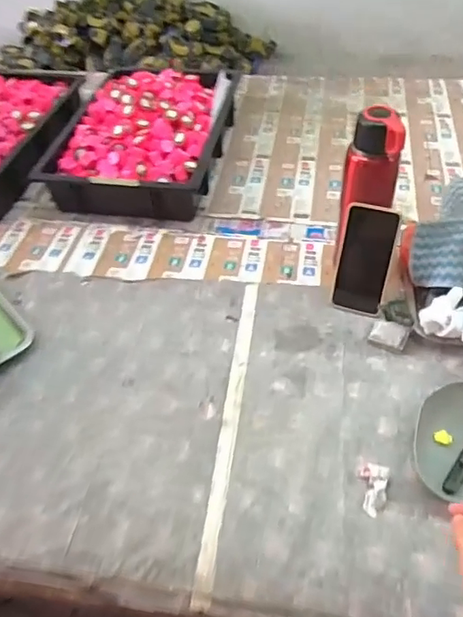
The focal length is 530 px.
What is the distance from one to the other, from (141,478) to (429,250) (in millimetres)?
497

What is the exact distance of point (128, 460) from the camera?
25.77 inches

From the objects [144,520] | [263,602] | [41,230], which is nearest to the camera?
[263,602]

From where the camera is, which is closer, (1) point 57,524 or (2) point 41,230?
(1) point 57,524

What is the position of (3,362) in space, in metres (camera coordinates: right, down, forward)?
(-0.319, 0.076, 0.743)

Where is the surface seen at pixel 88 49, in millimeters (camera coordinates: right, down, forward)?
(-560, -1012, 2049)

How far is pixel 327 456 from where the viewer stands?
25.20 inches

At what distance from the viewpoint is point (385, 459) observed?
630mm

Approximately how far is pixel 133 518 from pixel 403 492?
0.31 meters

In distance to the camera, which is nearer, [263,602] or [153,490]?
[263,602]

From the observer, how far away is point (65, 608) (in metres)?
1.13

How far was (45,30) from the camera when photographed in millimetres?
2086

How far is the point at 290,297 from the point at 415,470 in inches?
12.45

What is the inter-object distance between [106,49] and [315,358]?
5.873ft

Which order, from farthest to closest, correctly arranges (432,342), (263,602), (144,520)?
(432,342), (144,520), (263,602)

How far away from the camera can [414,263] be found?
0.76 metres

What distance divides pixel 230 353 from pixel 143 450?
0.18 meters

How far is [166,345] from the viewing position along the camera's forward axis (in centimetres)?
77.5

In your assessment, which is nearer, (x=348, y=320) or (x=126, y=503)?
(x=126, y=503)

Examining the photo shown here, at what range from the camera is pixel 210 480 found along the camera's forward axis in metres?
0.63

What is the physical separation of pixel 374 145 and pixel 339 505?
1.462 feet

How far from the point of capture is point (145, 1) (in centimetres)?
202.0

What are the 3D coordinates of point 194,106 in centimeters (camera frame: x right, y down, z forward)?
(-7.6, -41.2, 106.9)
